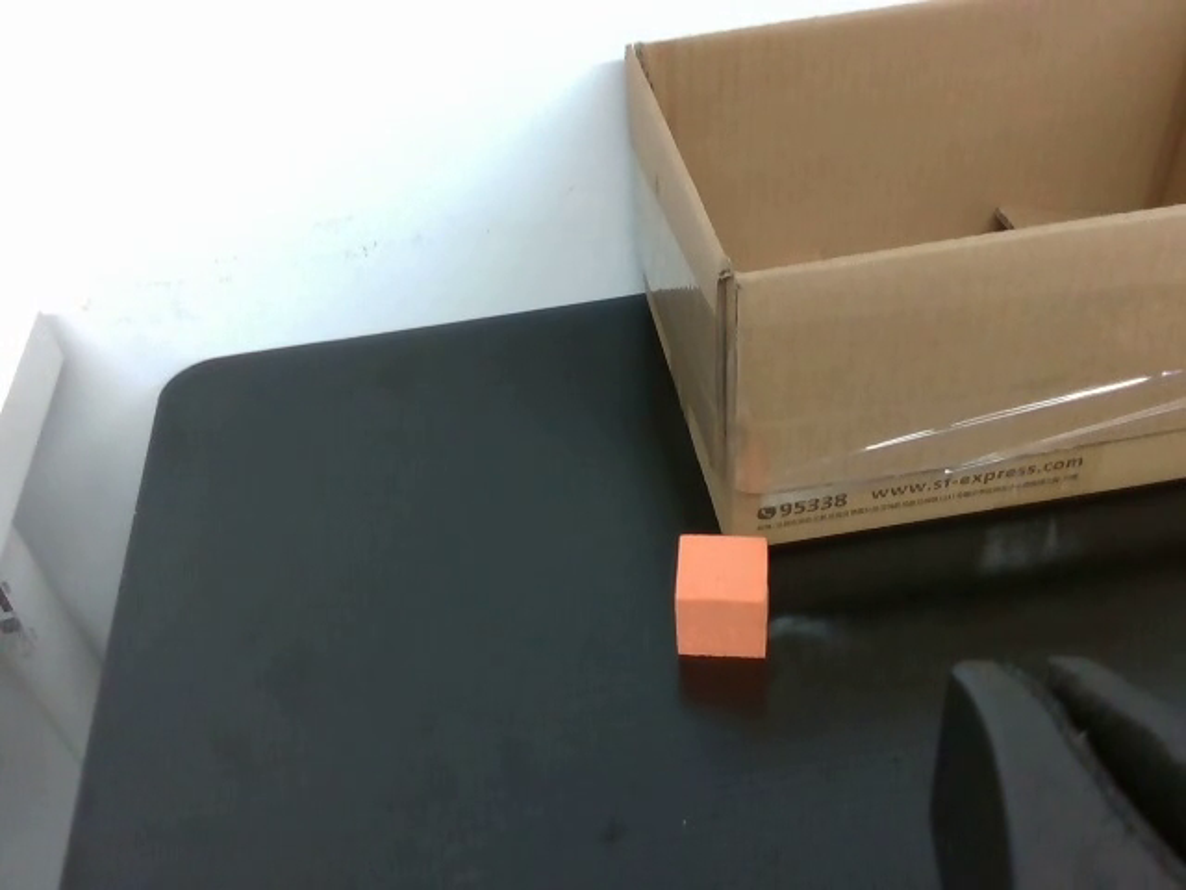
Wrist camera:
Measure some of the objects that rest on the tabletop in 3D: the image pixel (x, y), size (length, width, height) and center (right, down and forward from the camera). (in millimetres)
orange cube: [721, 596]; [36, 32, 37]; [54, 66, 468] mm

